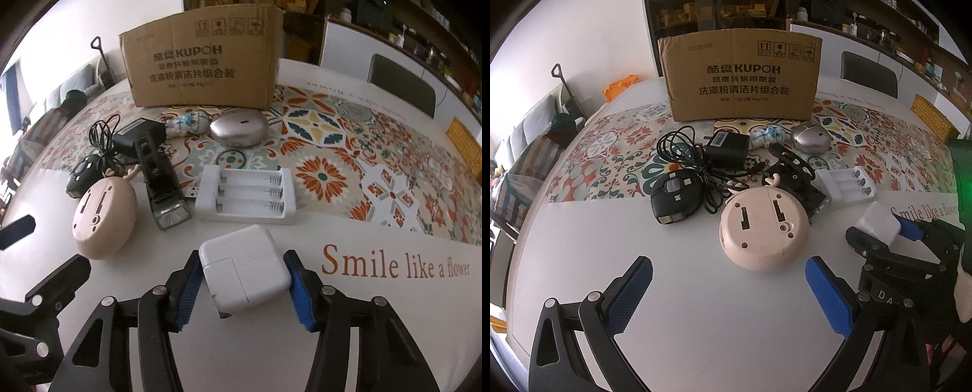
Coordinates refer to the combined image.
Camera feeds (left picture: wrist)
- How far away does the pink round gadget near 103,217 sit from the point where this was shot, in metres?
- The pink round gadget near 103,217 has a depth from the camera of 0.101 metres.
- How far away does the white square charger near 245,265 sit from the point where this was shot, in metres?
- The white square charger near 245,265 has a depth from the camera of 0.095 metres.
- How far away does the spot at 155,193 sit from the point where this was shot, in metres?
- The spot at 155,193 has a depth from the camera of 0.131 metres.
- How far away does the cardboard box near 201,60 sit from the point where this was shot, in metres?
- The cardboard box near 201,60 has a depth from the camera of 0.180 metres.
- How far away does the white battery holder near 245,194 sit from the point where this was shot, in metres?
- The white battery holder near 245,194 has a depth from the camera of 0.147 metres.
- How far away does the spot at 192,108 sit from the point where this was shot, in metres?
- The spot at 192,108 has a depth from the camera of 0.247 metres.
